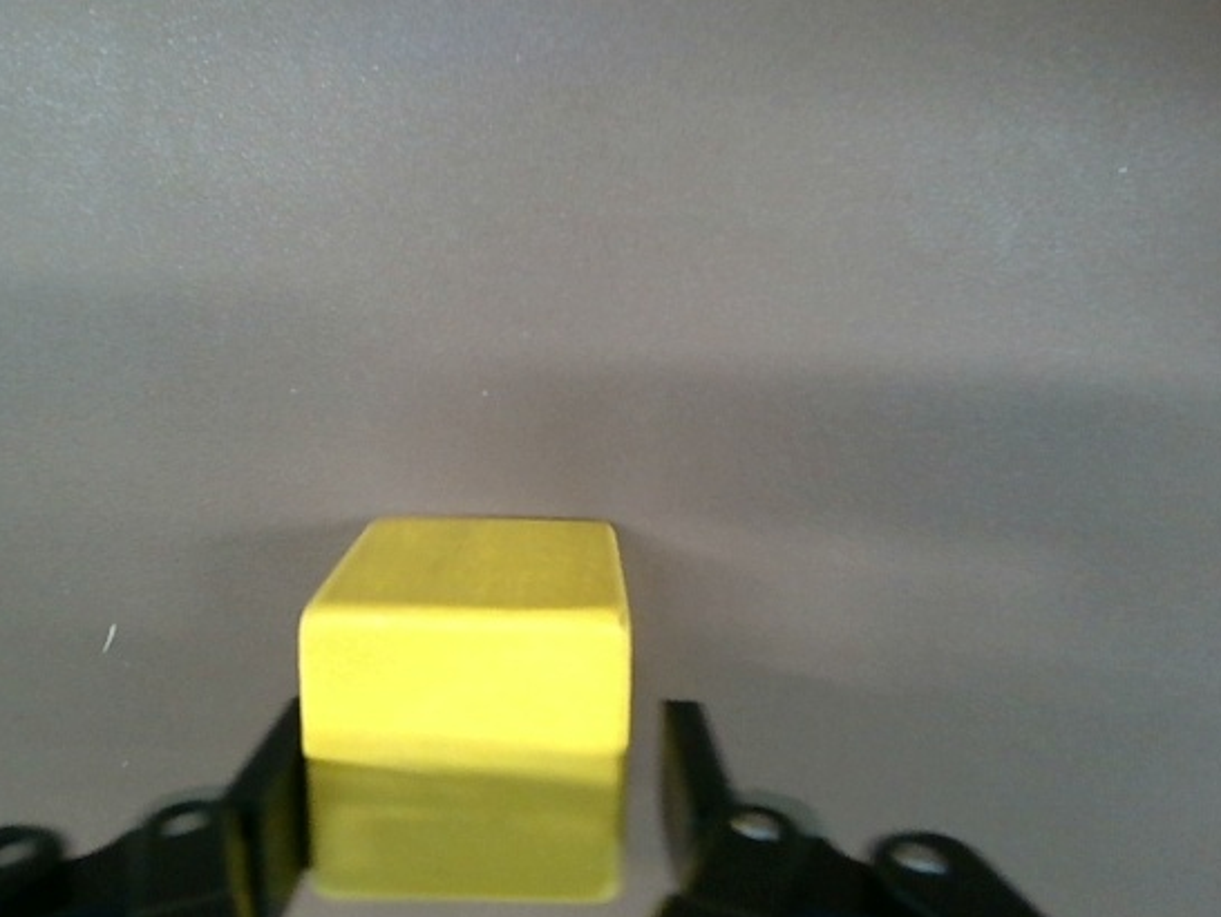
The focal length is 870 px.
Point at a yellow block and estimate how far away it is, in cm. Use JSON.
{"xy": [461, 640], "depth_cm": 12.9}
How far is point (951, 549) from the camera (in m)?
0.177
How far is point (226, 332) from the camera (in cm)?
16.9
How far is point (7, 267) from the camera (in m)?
0.167
